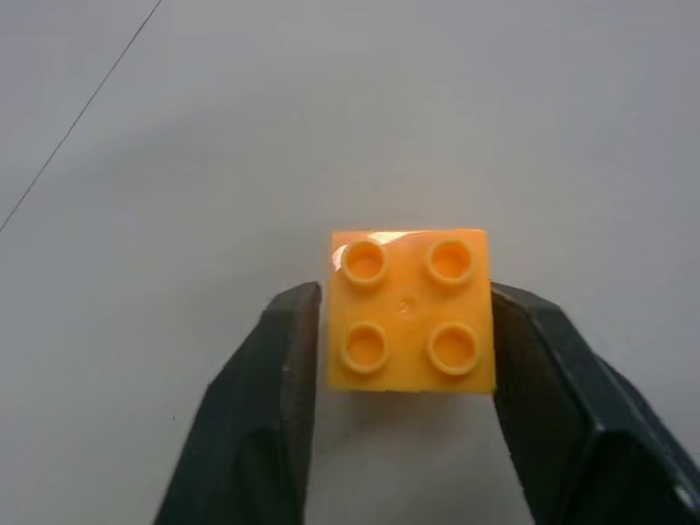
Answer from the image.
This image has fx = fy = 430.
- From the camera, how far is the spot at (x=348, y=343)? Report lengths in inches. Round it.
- From the lens, the spot at (x=348, y=343) is about 3 in away.
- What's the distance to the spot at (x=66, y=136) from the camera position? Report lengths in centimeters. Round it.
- The spot at (x=66, y=136) sits 18 cm from the camera.
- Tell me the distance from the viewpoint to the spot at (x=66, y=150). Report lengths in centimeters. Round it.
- The camera sees the spot at (x=66, y=150) at a depth of 18 cm.
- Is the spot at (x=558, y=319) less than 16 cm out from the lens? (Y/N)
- Y
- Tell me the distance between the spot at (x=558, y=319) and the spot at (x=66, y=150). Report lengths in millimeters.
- Taking depth into account, the spot at (x=558, y=319) and the spot at (x=66, y=150) are 194 mm apart.
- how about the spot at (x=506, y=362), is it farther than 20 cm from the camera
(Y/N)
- N
